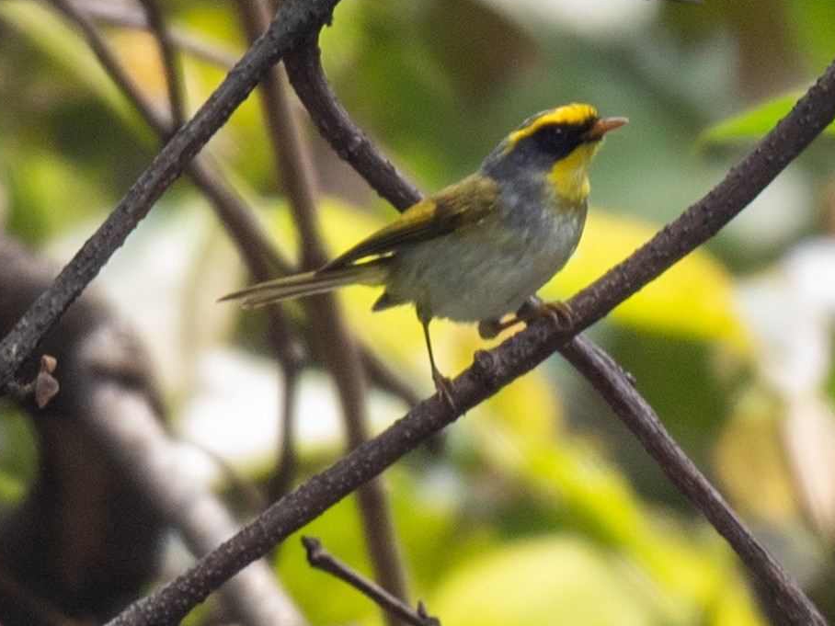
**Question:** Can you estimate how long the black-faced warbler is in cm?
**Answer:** Approx. 9.0 centimetres.

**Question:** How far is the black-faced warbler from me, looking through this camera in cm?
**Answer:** Approx. 43.9 centimetres.

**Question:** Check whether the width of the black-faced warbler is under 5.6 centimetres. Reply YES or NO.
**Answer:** YES.

